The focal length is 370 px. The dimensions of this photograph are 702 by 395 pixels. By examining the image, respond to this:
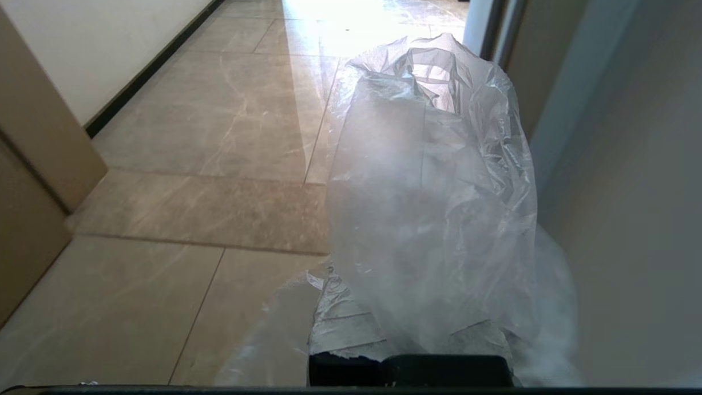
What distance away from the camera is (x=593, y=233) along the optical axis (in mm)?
503

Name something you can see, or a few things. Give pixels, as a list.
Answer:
- trash bag (434,182)

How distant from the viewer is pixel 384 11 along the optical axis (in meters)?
2.04

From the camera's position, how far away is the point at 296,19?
1.96m

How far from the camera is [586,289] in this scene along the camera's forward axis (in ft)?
1.68

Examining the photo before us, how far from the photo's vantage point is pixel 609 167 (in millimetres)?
475

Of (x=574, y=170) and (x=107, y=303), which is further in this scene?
(x=107, y=303)

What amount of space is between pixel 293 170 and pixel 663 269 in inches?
36.09

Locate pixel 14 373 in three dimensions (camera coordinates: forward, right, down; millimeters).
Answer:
(721, -655, 343)

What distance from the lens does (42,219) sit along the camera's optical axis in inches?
33.90

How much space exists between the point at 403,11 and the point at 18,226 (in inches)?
76.27

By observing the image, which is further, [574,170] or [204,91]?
[204,91]

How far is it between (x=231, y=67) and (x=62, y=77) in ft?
2.04

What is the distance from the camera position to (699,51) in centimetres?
35.3

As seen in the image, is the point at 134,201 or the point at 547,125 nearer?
the point at 547,125

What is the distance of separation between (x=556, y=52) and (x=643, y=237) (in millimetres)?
264

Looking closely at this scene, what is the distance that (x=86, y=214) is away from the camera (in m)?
1.00

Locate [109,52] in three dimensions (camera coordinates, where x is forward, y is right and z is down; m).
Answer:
(1.302, -0.847, -0.509)
